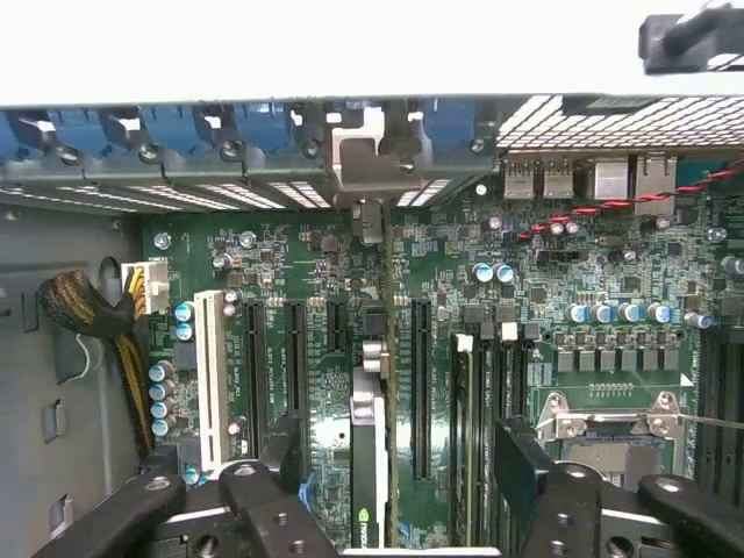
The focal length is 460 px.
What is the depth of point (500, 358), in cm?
22.4
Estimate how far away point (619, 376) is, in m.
0.228
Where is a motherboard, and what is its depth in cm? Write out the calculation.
Position in the image: (566, 324)
Edges: (151, 363), (700, 363)
Size in the image = 700 − 151 = 549 px
Real size ≈ 27.7 cm
Distance from the camera = focal length × real size / size in the image = 460 × 27.7 / 549 = 23.2 cm
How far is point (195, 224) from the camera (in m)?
0.224
